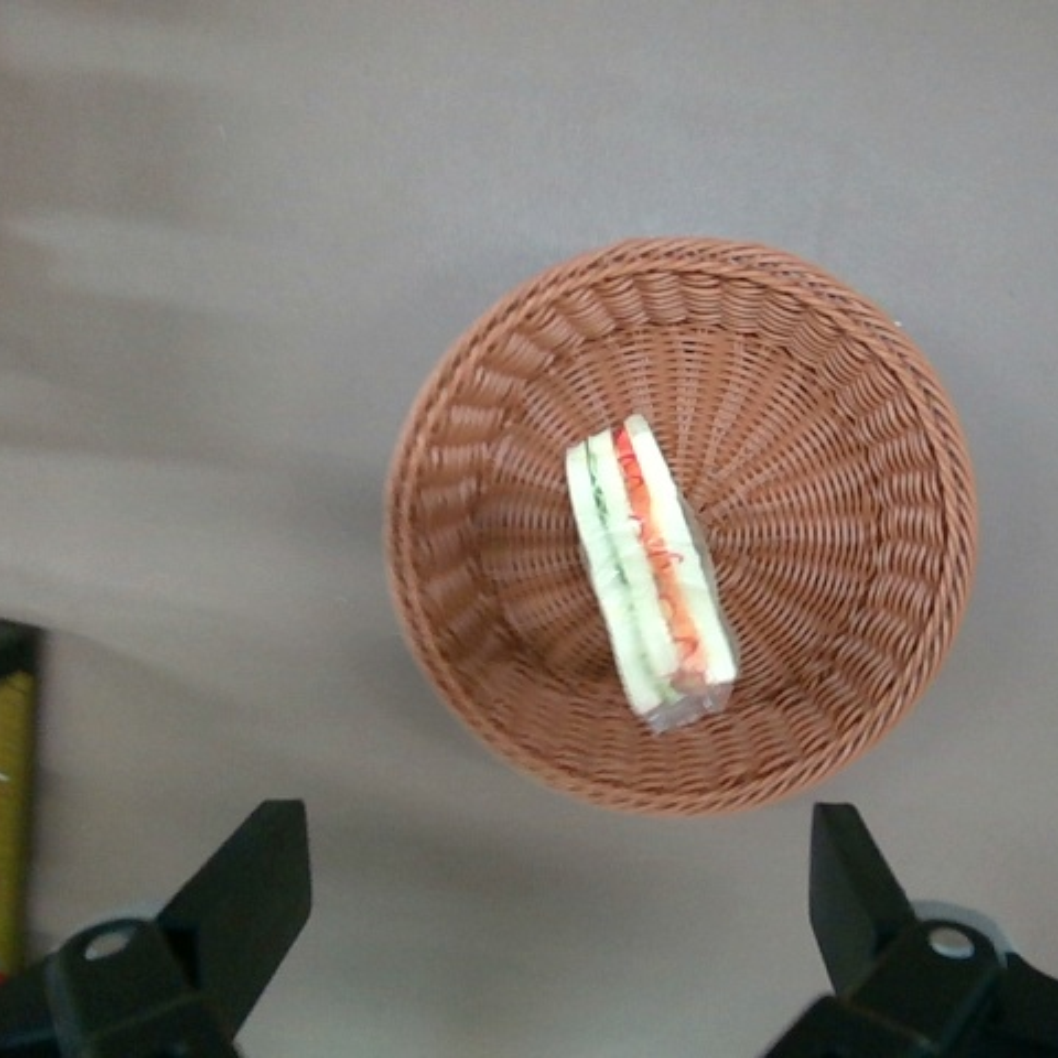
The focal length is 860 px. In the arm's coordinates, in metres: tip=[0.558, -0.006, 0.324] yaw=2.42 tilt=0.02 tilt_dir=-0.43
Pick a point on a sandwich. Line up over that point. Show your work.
Sandwich: pixel (651, 578)
Where the gripper would land: (611, 567)
Error right in the image ≈ 0.018 m
Error up in the image ≈ -0.003 m
Image right, in the arm's axes = (cos(yaw), sin(yaw)) = (cos(2.42), sin(2.42)) = (-0.751, 0.661)
Image up, in the arm's axes = (-sin(yaw), cos(yaw)) = (-0.661, -0.751)
Move = error right × image right + error up × image up = 0.018 × (-0.751, 0.661) + (-0.003) × (-0.661, -0.751) = (-0.012, 0.014) m
New position = tip + move = (0.558, -0.006) + (-0.012, 0.014) = (0.546, 0.008) m
Distance to move = √((-0.012)² + 0.014²) = 0.018 m
Lined up already (within 0.02 m)? 0.018 < 0.02, so yes
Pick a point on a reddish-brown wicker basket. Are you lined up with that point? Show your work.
Reddish-brown wicker basket: pixel (867, 419)
Where the gripper would land: (611, 567)
Error right in the image ≈ 0.131 m
Error up in the image ≈ 0.063 m
Image right, in the arm's axes = (cos(yaw), sin(yaw)) = (cos(2.42), sin(2.42)) = (-0.751, 0.661)
Image up, in the arm's axes = (-sin(yaw), cos(yaw)) = (-0.661, -0.751)
Move = error right × image right + error up × image up = 0.131 × (-0.751, 0.661) + 0.063 × (-0.661, -0.751) = (-0.140, 0.039) m
New position = tip + move = (0.558, -0.006) + (-0.140, 0.039) = (0.418, 0.033) m
Distance to move = √((-0.140)² + 0.039²) = 0.145 m
Lined up (within 0.02 m)? 0.145 ≥ 0.02, so no
